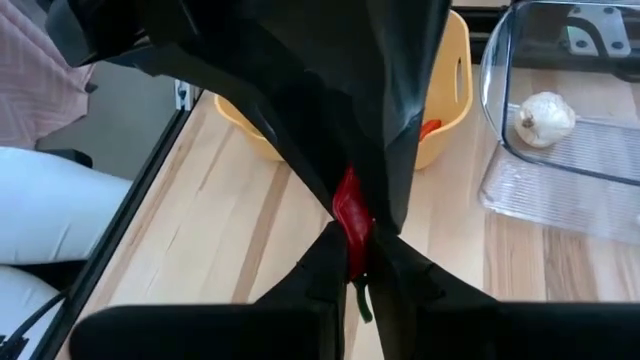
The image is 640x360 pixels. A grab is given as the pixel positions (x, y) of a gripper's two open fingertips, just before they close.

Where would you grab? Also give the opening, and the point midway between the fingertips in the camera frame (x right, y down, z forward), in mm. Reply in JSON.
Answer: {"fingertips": [[501, 113], [576, 146]], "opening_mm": 66, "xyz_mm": [192, -47, 291]}

